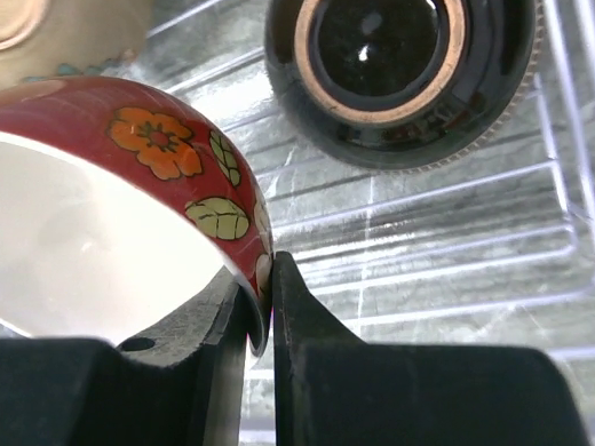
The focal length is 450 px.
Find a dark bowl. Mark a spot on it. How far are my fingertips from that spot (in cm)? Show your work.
Where the fingertips would meet: pixel (261, 263), depth ≈ 14.9 cm
Dark bowl: pixel (404, 37), depth ≈ 13.9 cm
Forward = object depth - fingertip depth = 13.9 - 14.9 = -1.0 cm
Right of the fingertips ≈ 4.5 cm
Down from the fingertips ≈ -7.1 cm
Total distance = √(forward² + right² + down²) = √((-1.0)² + 4.5² + (-7.1)²) = 8.5 cm
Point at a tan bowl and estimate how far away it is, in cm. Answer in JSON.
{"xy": [2, 9], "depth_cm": 17.1}
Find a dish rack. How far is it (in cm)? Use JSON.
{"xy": [506, 244], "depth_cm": 23.0}
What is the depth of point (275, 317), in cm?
9.0
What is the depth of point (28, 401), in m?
0.032
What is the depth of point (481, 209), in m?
0.229
